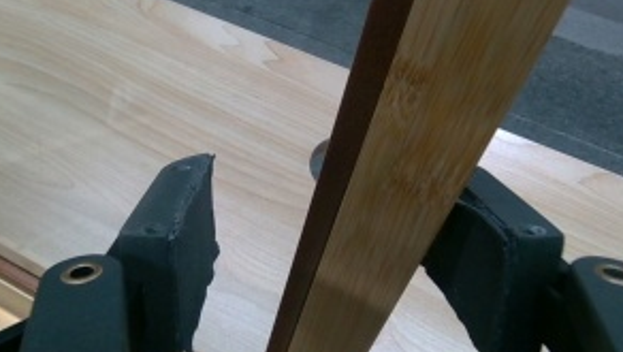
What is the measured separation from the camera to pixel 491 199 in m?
0.083

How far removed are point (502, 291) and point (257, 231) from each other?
222 mm

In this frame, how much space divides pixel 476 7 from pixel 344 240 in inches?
2.09

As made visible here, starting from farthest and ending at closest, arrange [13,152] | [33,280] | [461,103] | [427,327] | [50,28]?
[50,28] > [13,152] > [427,327] > [33,280] > [461,103]

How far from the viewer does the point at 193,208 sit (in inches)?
3.25

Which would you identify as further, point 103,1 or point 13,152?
point 103,1

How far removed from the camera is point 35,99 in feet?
1.065

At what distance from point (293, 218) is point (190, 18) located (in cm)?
20.8

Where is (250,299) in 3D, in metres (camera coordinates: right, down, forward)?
(-0.035, 0.070, 0.263)

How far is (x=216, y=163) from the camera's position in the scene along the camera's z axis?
0.311m

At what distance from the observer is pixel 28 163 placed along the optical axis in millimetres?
296

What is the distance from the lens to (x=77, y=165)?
299 millimetres

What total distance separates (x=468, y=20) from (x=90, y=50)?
0.358m

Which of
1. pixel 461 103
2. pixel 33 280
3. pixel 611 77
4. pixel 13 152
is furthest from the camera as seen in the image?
pixel 611 77

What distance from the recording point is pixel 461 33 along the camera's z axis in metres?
0.065

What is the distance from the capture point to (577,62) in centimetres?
138.1

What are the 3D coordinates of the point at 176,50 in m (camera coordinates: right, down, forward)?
(-0.109, -0.101, 0.364)

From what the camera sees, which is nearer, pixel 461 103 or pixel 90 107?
pixel 461 103

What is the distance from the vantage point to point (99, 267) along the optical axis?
2.63 inches

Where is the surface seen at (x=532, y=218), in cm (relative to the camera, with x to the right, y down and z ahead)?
(3.5, 0.7, 7.7)

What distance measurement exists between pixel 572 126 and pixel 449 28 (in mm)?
1348

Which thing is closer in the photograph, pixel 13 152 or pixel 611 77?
pixel 13 152

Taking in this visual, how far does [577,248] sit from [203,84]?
0.908 feet
